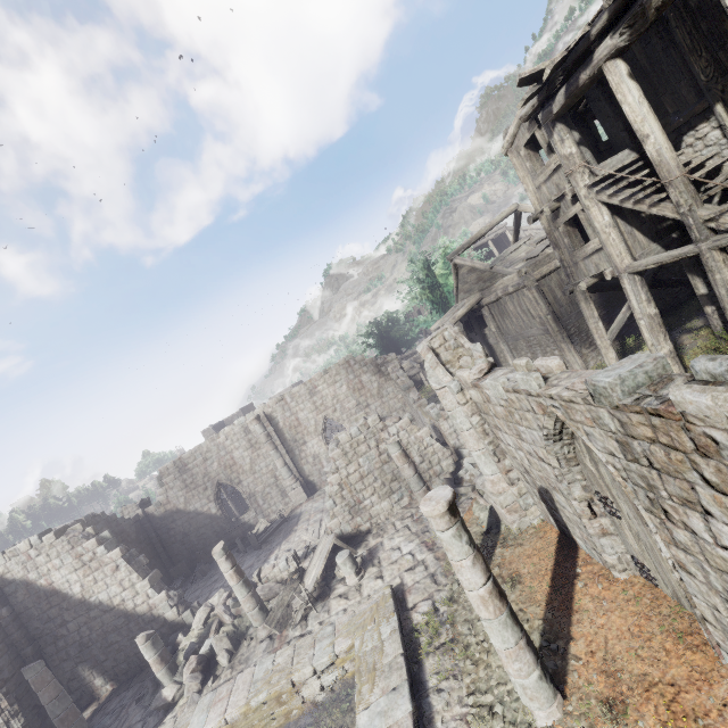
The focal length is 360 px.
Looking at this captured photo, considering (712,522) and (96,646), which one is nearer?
(712,522)

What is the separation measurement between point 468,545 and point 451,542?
0.27 meters

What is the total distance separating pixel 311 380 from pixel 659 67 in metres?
21.0

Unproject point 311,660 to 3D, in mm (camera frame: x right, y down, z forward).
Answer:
(-1387, 7772, 9547)

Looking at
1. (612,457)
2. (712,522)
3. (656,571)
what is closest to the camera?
(712,522)

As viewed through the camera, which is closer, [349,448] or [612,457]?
[612,457]

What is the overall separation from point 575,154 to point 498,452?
8723mm

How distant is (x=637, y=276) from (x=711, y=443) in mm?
9038

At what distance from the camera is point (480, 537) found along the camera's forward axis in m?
10.8

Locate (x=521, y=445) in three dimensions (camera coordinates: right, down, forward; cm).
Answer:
(350, 181, 809)

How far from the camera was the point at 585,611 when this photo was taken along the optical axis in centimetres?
678

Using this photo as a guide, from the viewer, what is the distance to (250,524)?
80.4 ft

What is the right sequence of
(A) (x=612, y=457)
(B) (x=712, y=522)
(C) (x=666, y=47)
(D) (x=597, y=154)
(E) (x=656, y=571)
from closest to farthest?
1. (B) (x=712, y=522)
2. (A) (x=612, y=457)
3. (E) (x=656, y=571)
4. (C) (x=666, y=47)
5. (D) (x=597, y=154)

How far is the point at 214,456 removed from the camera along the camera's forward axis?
24.3 m

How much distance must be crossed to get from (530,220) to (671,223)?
13.0 feet

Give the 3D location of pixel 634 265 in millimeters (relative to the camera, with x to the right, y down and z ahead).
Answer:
(7613, -2773, 10258)

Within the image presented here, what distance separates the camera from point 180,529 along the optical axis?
24.2 m

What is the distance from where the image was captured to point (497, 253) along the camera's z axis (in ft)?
130

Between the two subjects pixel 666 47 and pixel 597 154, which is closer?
pixel 666 47

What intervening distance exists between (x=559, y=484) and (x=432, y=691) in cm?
481

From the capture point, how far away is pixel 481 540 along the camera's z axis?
34.9 feet

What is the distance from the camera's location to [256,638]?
487 inches

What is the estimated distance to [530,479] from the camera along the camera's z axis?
8.88 m
